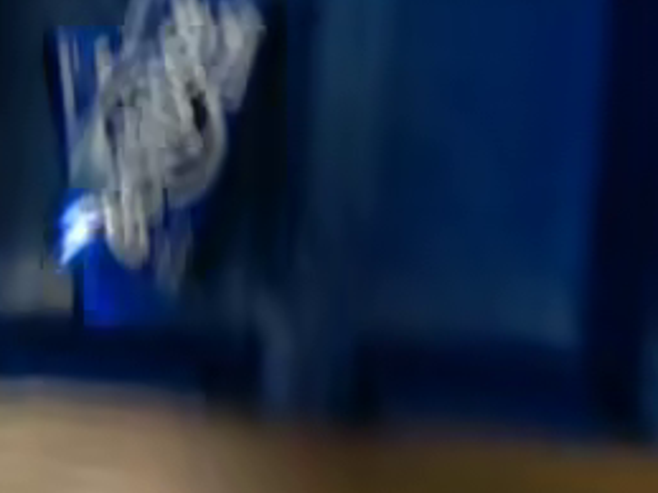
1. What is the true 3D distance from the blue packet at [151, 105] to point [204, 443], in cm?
About 10.3 cm.
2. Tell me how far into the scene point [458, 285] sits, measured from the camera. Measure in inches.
About 10.2 in.
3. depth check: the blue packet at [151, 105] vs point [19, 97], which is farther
Point [19, 97].
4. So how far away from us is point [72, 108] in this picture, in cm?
About 20.8 cm.
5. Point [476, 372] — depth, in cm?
About 25.0 cm.
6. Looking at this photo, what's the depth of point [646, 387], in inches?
About 9.1 in.
